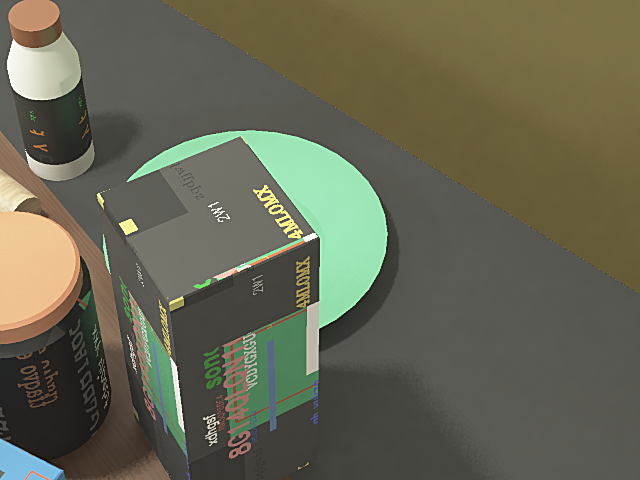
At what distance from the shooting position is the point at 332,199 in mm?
878

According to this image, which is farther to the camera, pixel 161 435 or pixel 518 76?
pixel 518 76

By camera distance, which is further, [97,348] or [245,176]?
[97,348]

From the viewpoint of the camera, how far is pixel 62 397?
0.723 meters

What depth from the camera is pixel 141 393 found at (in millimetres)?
734

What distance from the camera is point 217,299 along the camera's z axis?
61.3 cm

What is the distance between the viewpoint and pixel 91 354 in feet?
2.388

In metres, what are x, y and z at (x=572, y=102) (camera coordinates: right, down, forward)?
(0.194, -0.106, 1.070)

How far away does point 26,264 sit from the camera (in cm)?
69.5

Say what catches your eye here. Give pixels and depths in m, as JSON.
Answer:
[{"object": "bottle", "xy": [48, 92], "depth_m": 0.842}]

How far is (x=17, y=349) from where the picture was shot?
2.241 ft

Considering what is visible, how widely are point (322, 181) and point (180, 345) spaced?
0.284 meters

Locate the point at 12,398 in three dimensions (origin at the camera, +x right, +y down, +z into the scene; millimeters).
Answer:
(-157, 81, 709)

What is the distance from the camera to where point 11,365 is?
0.687 m

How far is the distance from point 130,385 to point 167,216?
157mm

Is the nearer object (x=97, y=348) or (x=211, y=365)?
(x=211, y=365)

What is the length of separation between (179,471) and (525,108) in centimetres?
50.6

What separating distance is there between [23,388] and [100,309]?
13.5cm
